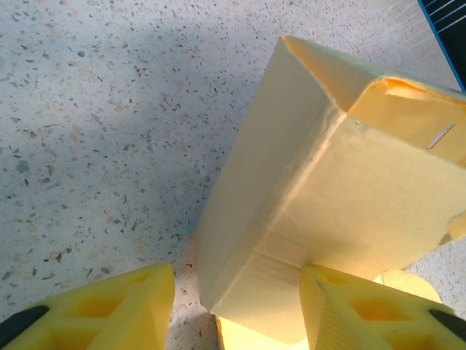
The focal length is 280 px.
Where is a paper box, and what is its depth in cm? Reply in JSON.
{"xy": [342, 178], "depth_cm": 7.0}
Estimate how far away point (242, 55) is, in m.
0.205
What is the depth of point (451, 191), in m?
0.072
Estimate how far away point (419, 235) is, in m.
0.081
